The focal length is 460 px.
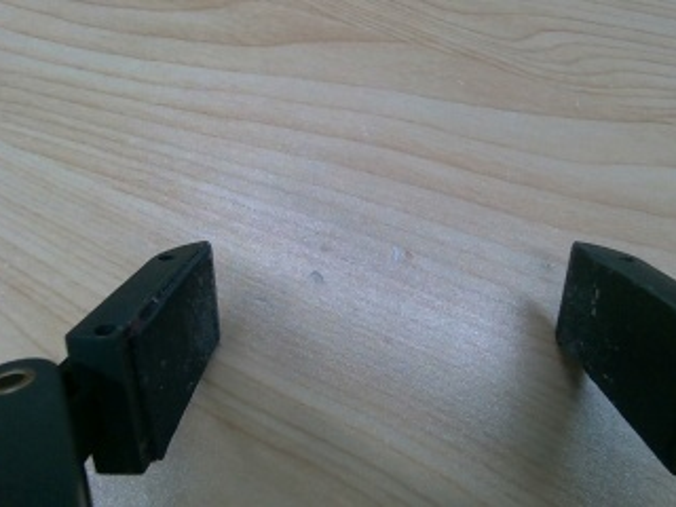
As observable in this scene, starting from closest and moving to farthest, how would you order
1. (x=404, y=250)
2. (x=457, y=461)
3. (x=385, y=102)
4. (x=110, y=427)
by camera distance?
(x=110, y=427) → (x=457, y=461) → (x=404, y=250) → (x=385, y=102)

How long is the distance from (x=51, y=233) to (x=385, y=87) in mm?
100

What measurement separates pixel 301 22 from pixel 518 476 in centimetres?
14.4

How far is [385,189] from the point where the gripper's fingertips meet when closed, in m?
0.025

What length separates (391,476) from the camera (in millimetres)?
90

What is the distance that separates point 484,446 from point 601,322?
0.113 feet

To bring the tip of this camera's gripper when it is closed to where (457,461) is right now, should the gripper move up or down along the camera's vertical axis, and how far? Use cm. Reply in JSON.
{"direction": "down", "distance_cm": 3.5}

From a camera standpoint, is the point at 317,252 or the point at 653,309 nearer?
the point at 653,309

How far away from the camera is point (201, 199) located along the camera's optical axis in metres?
0.121

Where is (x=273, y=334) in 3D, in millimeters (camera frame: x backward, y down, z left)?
(-104, 18, 14)

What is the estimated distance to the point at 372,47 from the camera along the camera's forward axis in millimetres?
146

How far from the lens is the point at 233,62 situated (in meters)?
0.144

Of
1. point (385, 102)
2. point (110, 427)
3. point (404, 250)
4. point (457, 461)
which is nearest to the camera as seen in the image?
point (110, 427)

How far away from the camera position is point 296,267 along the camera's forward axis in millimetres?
111

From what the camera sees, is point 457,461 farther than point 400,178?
No

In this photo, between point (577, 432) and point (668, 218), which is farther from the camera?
point (668, 218)

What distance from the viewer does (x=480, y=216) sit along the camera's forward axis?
11.6 cm

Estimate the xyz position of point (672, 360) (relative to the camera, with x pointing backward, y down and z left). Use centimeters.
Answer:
(-6.3, 1.5, -4.7)

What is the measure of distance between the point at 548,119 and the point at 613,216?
34 mm

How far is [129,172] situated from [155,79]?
0.035 m

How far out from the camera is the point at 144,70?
143 mm

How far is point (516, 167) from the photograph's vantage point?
123 millimetres

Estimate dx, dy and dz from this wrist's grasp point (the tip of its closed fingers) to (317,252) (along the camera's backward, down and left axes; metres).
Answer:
(-0.001, -0.007, 0.017)

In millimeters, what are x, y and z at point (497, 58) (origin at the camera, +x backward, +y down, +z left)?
(-142, -62, -50)

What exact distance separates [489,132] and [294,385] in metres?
0.087

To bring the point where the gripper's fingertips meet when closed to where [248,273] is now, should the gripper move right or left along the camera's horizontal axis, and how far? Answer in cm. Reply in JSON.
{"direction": "left", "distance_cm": 3.3}

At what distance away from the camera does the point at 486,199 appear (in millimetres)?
119
